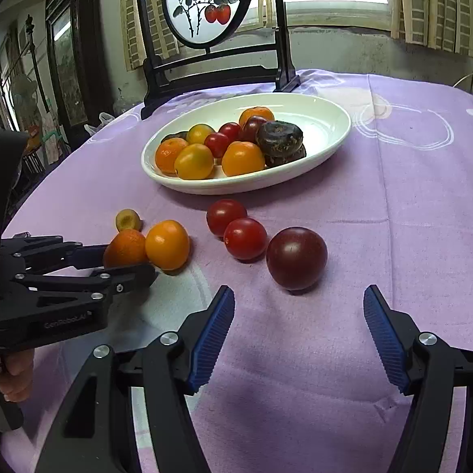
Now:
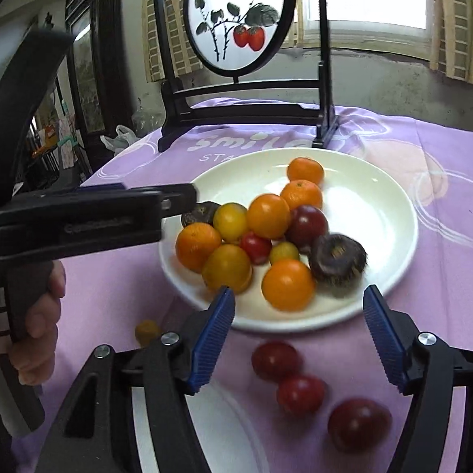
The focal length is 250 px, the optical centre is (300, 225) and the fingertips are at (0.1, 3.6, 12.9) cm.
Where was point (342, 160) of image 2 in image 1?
[294, 97]
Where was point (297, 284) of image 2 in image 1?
[249, 156]
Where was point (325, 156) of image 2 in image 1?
[280, 96]
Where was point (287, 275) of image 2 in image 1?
[240, 151]
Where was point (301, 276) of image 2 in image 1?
[252, 151]
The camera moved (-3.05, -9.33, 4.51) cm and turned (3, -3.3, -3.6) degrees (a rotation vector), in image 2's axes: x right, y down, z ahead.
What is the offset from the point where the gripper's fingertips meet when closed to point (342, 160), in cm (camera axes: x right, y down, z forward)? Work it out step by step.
Same point in image 1: (294, 97)
Lens distortion: too large to triangulate
Estimated depth ≈ 31.3 cm
Right of the camera ≈ 5.5 cm
Down from the camera ≈ -8.5 cm
Offset = (right, down, depth) − fingertips = (5.5, -8.5, 31.3) − (0.1, 3.6, 12.9) = (5.4, -12.1, 18.4) cm
Between the fingers? no
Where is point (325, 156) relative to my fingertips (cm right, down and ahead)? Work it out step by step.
Same point in image 1: (280, 96)
Lens distortion: too large to triangulate
Estimated depth ≈ 32.3 cm
Right of the camera ≈ 3.4 cm
Down from the camera ≈ -9.2 cm
Offset = (right, down, depth) − fingertips = (3.4, -9.2, 32.3) − (0.1, 3.6, 12.9) = (3.3, -12.8, 19.4) cm
Between the fingers? no
